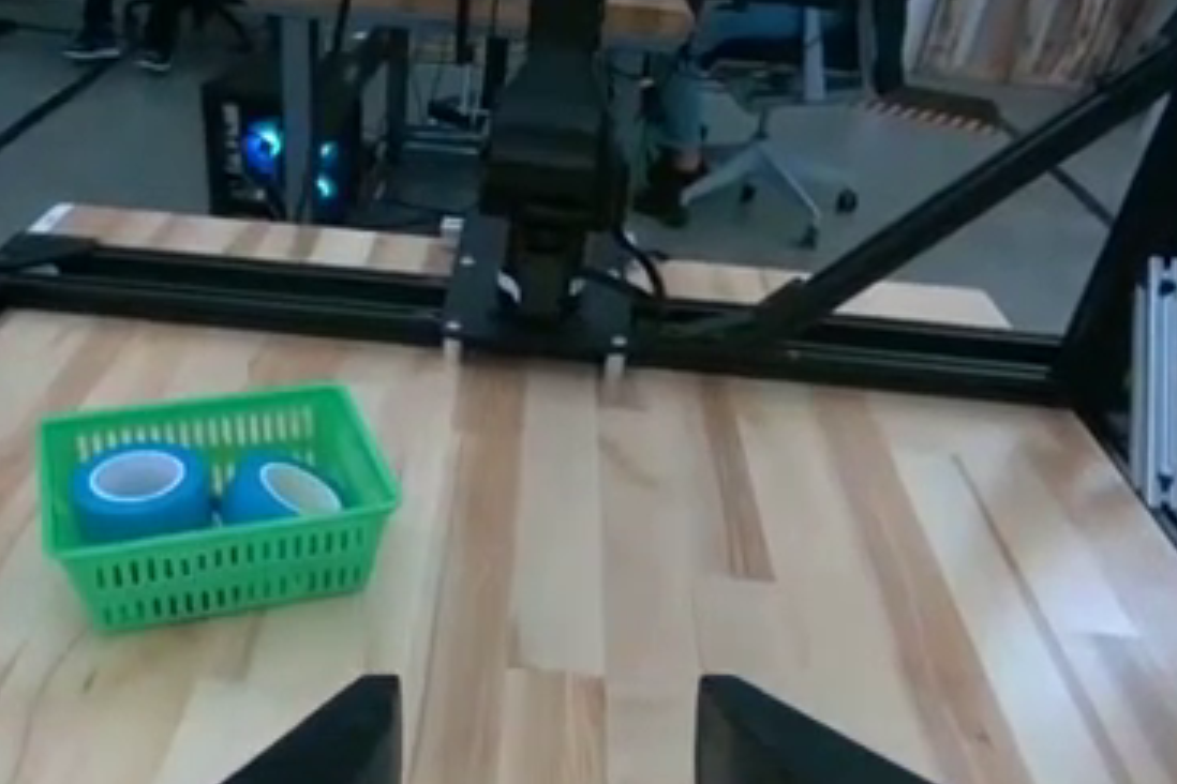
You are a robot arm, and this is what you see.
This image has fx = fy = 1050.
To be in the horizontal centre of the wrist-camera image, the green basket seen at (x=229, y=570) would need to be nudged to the right.
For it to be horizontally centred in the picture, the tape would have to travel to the right.
